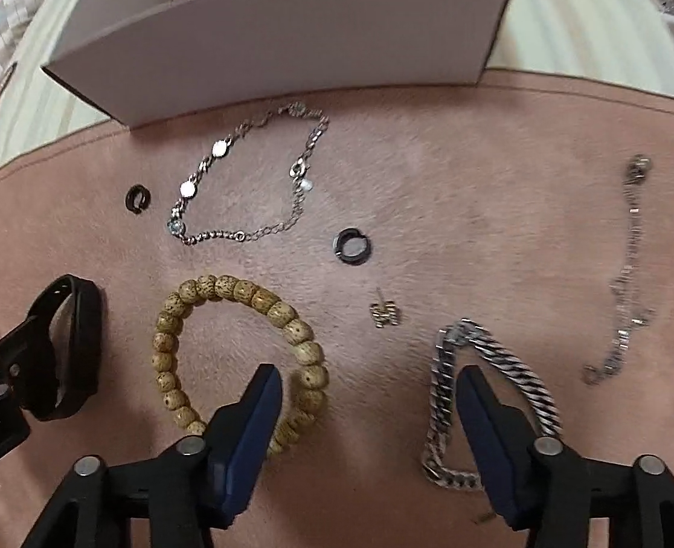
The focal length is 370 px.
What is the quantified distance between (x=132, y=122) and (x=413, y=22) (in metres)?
0.145

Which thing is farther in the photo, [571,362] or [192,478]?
[571,362]

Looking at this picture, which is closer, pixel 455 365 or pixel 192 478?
pixel 192 478

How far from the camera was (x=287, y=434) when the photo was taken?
0.450 ft

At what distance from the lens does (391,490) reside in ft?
0.424

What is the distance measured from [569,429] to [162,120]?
0.779ft

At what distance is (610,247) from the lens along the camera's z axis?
12.7 cm

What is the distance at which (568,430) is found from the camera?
0.121m

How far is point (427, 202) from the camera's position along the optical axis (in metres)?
0.141

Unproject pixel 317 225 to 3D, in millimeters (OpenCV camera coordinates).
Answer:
(-8, -19, 146)

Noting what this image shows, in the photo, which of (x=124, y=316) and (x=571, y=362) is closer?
(x=571, y=362)

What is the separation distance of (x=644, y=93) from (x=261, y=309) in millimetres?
221

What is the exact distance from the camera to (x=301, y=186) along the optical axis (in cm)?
14.9

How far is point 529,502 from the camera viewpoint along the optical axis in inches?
2.28

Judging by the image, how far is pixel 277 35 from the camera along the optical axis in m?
0.115

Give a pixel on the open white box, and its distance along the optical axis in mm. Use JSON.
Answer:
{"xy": [275, 24], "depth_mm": 109}

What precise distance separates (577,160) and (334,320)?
125 mm

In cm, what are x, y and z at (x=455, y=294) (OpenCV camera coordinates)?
(4.4, 0.8, 13.5)
